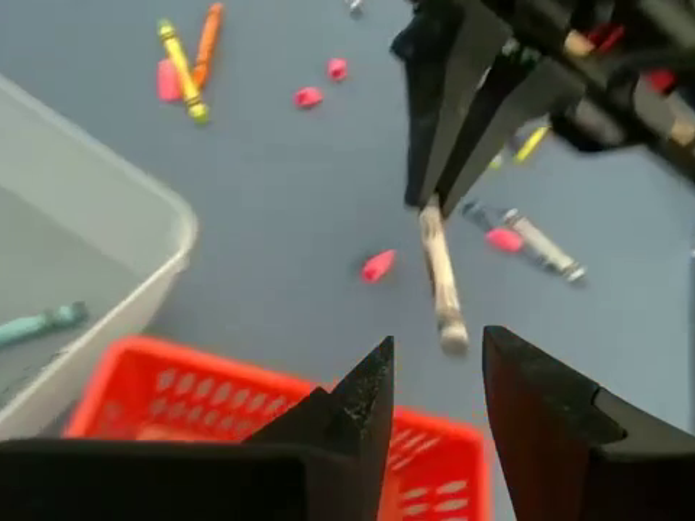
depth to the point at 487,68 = 17.6 centimetres
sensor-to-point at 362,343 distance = 26.4 centimetres
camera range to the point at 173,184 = 27.2 centimetres
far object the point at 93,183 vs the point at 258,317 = the point at 258,317
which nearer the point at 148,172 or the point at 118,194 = the point at 118,194
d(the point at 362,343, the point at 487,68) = 15.5 centimetres
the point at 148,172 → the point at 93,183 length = 7.1 centimetres
